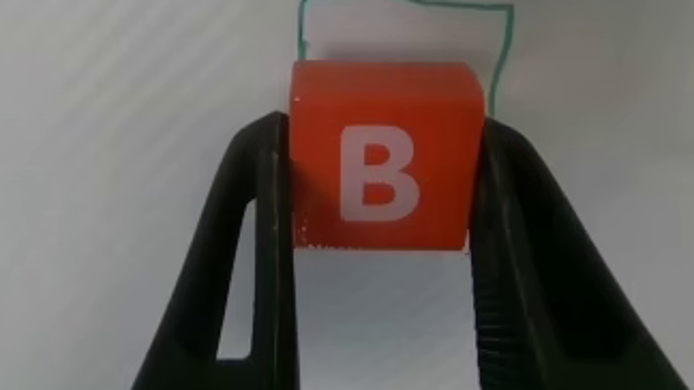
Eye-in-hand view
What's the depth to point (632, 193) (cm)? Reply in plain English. The distance between the lens and point (632, 193) is 14.9 cm.
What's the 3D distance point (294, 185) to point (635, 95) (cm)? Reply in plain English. The 3D distance between point (294, 185) and point (635, 95) comes to 7.3 cm.
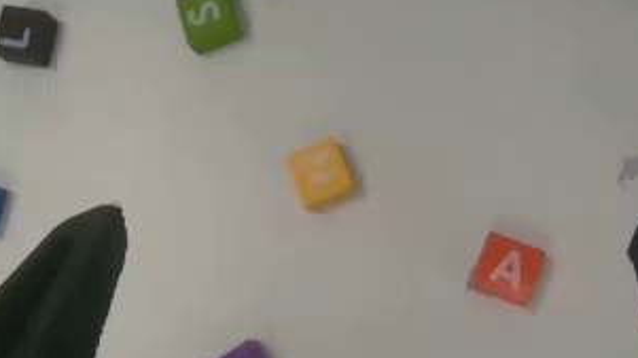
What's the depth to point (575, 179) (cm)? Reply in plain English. The distance between the lens and point (575, 179) is 36.2 cm.
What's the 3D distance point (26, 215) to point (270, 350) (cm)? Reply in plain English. The 3D distance between point (26, 215) and point (270, 350) comes to 16.7 cm.
